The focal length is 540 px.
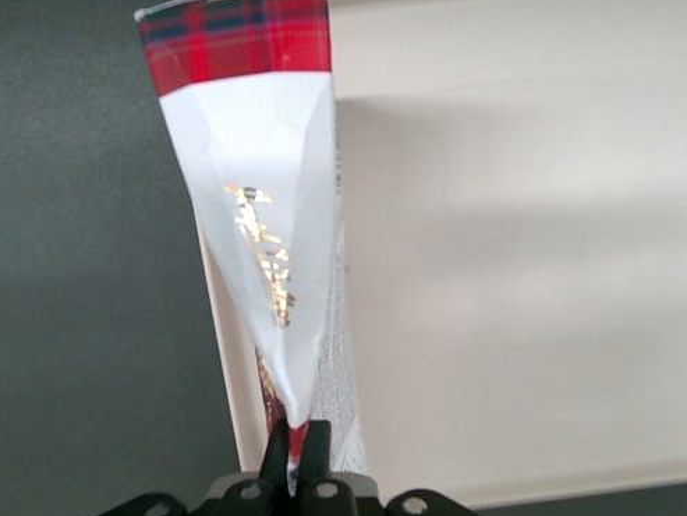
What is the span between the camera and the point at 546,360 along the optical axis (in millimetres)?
282

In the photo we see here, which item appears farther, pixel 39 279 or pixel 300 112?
pixel 39 279

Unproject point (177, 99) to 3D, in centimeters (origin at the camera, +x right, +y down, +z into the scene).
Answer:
(-3.9, -3.8, 12.9)

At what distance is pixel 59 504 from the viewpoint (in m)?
0.295

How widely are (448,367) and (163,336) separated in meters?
0.149

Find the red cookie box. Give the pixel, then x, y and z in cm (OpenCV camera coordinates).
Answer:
(257, 181), at (-2.1, -1.8, 12.9)

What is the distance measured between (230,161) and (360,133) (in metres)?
0.141

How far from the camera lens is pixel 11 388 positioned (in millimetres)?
283

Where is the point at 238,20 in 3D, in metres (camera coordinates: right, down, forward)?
(-0.024, -0.055, 0.125)

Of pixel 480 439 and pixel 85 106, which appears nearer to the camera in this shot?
pixel 85 106

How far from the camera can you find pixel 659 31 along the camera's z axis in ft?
0.841

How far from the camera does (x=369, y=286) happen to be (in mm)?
273

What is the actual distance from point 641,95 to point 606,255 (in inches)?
3.08

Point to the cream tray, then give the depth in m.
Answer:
(556, 239), 0.271 m

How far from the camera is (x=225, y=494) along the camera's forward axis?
0.116 m

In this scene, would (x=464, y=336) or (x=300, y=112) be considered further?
(x=464, y=336)

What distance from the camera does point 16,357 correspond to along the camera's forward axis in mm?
280

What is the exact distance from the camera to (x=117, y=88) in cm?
25.7

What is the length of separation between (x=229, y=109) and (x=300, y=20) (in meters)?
0.026
